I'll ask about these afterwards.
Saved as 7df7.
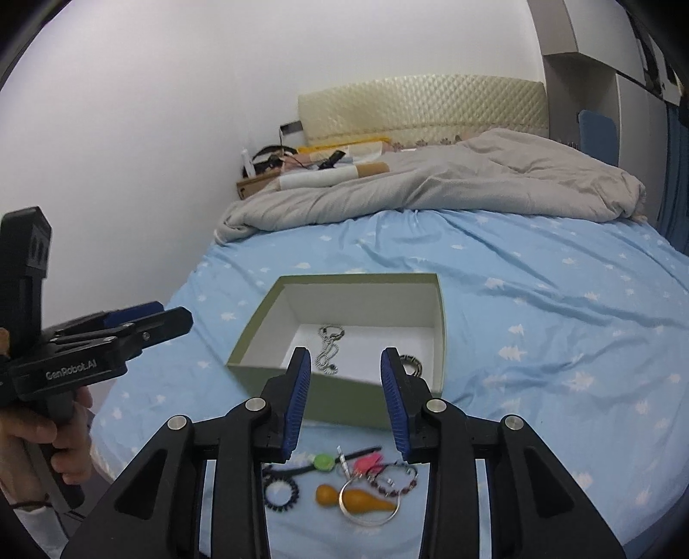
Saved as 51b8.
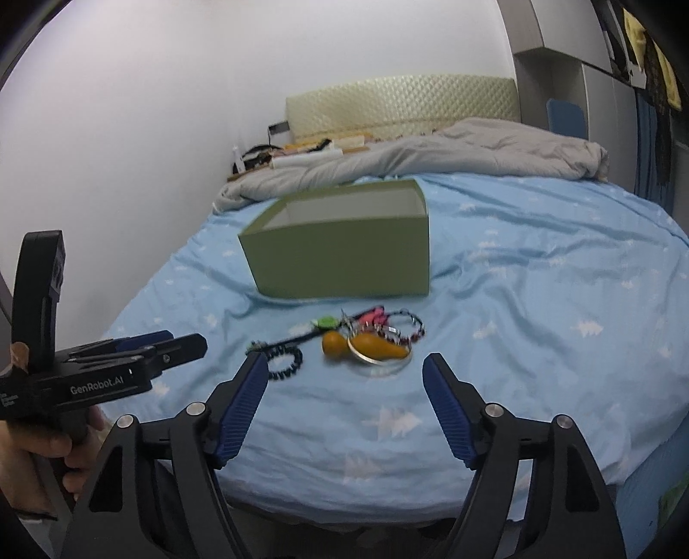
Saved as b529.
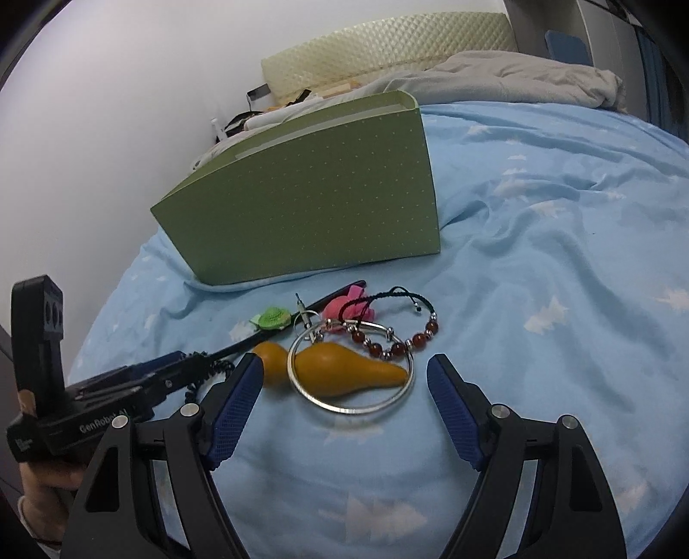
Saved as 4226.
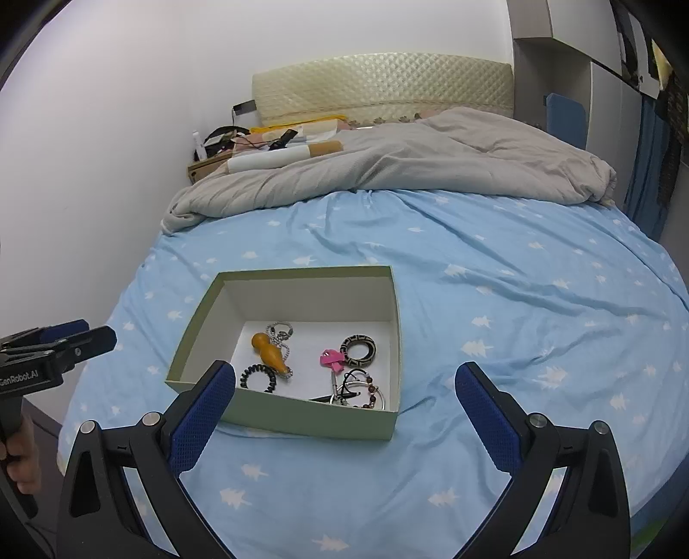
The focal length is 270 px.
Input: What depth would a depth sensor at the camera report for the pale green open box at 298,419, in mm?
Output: 233 millimeters
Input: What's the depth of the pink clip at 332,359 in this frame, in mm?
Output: 337 millimeters
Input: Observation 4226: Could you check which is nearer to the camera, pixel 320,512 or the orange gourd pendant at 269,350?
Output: pixel 320,512
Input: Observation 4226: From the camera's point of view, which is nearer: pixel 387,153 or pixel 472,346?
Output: pixel 472,346
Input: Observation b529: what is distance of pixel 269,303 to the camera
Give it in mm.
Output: 211 millimeters
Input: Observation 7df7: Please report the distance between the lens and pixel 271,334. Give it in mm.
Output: 382 millimeters
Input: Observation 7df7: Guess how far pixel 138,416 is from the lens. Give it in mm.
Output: 343 millimeters
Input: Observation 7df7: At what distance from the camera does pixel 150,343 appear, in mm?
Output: 127 millimeters
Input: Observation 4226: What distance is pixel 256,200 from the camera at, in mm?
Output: 693 millimeters
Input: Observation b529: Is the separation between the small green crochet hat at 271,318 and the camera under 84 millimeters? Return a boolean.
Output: false
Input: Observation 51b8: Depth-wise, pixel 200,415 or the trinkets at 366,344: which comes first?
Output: pixel 200,415
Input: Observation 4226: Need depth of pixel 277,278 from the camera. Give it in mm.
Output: 342 millimeters
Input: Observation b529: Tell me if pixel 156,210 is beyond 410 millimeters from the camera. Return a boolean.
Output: false
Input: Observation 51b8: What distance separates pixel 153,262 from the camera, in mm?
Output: 1046 millimeters
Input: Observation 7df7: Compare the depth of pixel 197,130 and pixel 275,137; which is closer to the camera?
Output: pixel 197,130
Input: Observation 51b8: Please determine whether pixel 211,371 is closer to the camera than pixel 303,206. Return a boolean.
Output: true
